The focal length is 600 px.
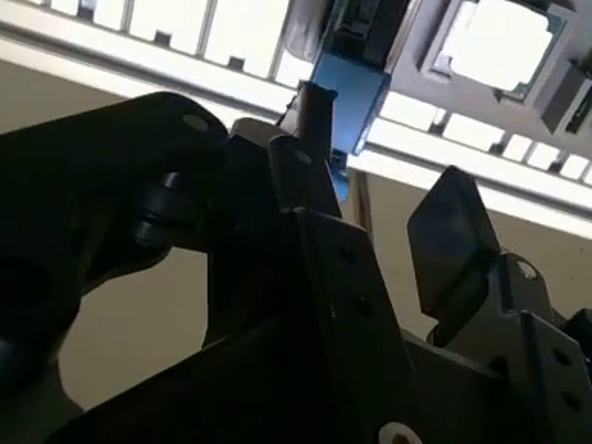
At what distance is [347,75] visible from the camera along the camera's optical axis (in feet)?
0.529

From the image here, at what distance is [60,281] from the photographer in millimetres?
70

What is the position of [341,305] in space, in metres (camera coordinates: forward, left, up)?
(0.077, -0.006, -0.011)

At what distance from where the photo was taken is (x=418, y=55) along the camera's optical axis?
30.8 cm

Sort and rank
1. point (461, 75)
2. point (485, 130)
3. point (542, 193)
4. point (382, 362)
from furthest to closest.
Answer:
point (542, 193)
point (485, 130)
point (461, 75)
point (382, 362)

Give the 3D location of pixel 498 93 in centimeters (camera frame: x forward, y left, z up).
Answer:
(31.2, -10.9, 6.9)

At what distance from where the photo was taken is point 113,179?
0.086 metres

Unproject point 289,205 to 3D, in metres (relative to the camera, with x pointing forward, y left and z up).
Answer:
(0.096, 0.001, 0.003)

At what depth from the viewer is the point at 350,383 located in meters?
0.067

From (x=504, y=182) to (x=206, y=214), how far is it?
0.969 ft

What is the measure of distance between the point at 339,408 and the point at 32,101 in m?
0.339

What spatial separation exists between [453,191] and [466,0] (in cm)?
18.5

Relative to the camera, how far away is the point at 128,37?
325mm

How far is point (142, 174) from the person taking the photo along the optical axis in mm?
91

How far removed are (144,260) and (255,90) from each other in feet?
0.823

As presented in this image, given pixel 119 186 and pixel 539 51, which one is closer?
pixel 119 186

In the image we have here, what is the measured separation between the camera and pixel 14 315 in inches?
2.56

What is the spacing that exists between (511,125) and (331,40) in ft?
0.664

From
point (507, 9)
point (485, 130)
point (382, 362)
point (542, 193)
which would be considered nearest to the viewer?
point (382, 362)

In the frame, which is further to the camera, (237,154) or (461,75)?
(461,75)

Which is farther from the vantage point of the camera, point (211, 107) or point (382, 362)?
point (211, 107)

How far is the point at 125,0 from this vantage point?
0.313 m

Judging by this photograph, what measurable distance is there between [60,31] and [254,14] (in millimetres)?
103
